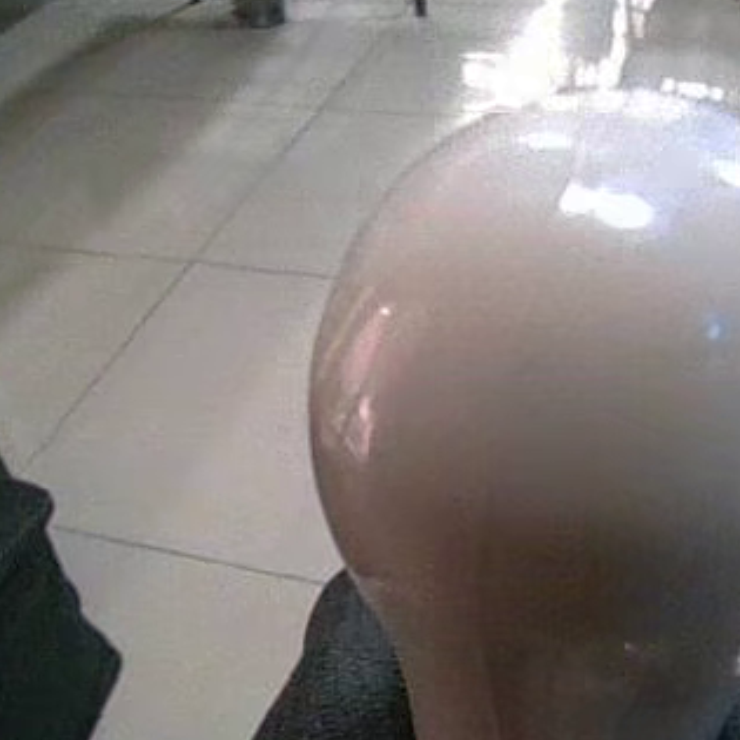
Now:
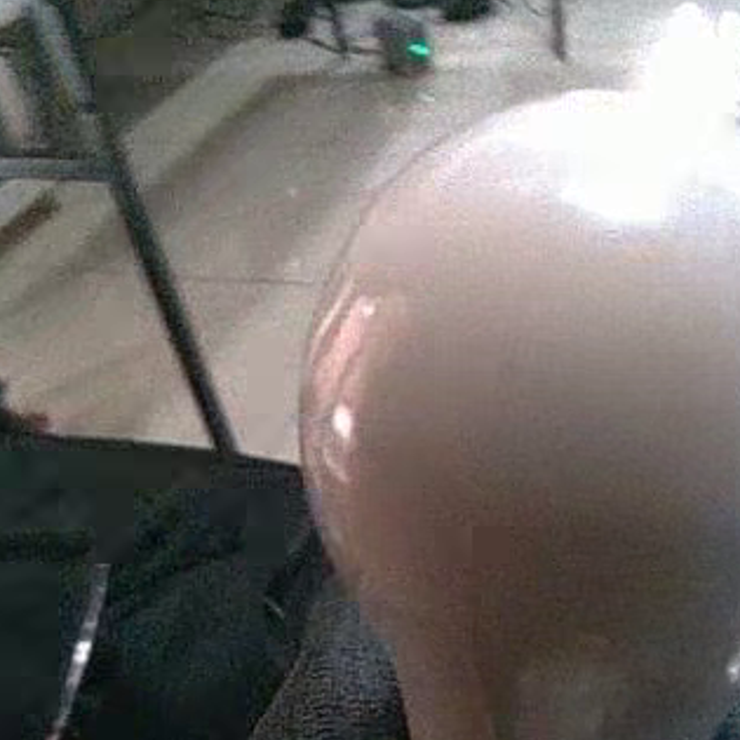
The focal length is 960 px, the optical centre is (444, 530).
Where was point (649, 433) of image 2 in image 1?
moved
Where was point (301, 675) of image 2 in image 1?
on the gripper
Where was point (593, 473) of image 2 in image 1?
moved
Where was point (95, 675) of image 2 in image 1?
out of view
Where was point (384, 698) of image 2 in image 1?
on the gripper
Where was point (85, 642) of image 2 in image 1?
out of view
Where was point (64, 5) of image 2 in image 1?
out of view
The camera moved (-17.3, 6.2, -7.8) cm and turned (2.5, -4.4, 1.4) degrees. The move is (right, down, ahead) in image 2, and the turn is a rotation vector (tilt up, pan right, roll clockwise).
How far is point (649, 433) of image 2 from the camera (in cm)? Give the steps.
Same point in image 1: it moved, so can't triangulate
Depth by eye ~ 6.2 cm
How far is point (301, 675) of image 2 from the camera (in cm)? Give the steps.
Same point in image 1: it moves with the camera, so can't triangulate
Depth by eye ~ 7.2 cm
